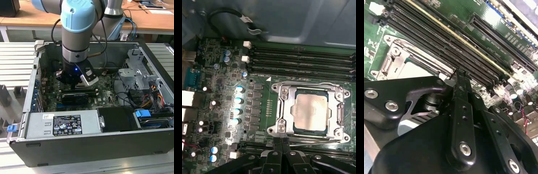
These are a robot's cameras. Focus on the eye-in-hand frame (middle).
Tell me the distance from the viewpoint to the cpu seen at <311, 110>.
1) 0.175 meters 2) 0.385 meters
1)
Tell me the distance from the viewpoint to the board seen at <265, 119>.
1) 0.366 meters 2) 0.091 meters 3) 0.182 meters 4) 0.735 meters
3)
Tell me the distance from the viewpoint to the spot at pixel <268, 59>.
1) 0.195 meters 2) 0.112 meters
1)
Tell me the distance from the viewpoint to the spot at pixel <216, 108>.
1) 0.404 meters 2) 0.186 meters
2)
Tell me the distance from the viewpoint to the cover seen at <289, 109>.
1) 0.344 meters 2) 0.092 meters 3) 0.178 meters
3)
